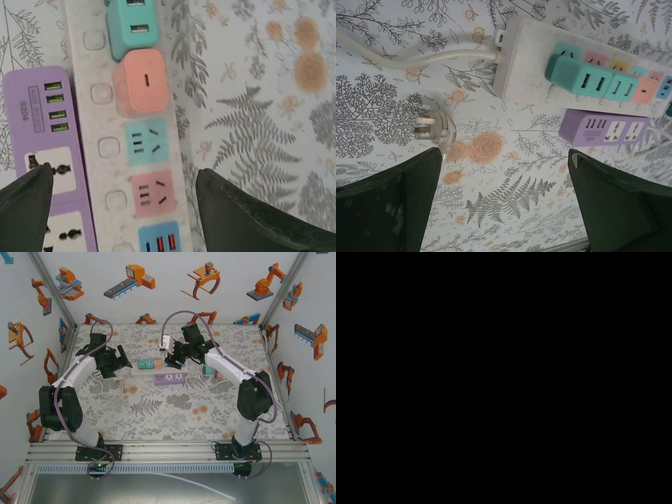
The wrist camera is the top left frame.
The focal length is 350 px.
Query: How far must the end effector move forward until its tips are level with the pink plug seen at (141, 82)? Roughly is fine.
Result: Around 0.09 m to go.
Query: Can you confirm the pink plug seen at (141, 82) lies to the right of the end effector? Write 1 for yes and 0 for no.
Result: 1
